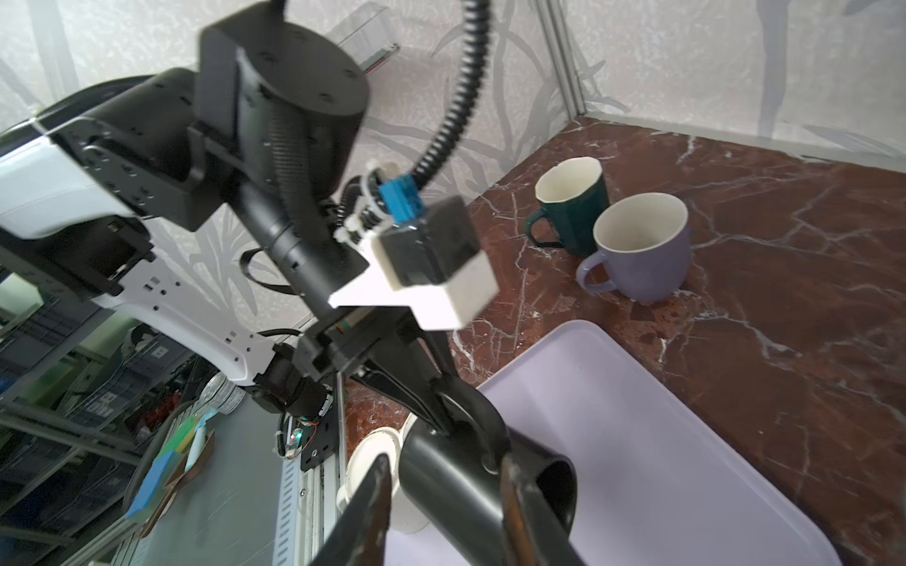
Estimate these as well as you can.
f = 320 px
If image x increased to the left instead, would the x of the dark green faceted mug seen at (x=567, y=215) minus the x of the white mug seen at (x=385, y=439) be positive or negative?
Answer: negative
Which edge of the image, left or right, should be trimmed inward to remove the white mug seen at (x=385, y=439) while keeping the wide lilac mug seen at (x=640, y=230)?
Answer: left
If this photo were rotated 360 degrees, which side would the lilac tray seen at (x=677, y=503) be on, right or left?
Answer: right
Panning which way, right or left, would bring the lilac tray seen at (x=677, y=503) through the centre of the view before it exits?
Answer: right
